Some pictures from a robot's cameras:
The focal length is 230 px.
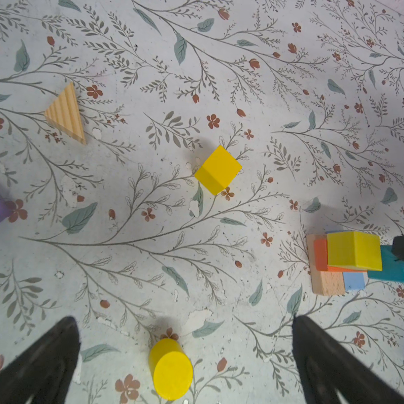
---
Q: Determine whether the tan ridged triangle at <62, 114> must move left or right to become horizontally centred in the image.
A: Right.
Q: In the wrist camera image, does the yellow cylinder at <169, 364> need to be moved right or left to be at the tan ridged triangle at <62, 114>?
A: Left.
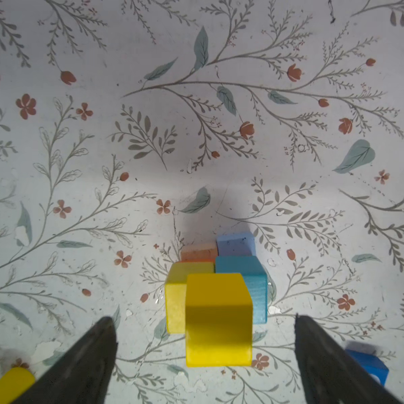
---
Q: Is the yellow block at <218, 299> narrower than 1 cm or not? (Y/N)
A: N.
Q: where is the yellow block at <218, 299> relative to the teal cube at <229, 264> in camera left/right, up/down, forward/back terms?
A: Left 1 cm; down 0 cm; back 4 cm.
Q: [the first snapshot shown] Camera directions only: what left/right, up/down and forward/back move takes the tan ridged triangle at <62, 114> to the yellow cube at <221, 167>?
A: Right 14 cm; down 4 cm; forward 1 cm.
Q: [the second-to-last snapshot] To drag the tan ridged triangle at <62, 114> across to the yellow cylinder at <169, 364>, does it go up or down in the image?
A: Down.
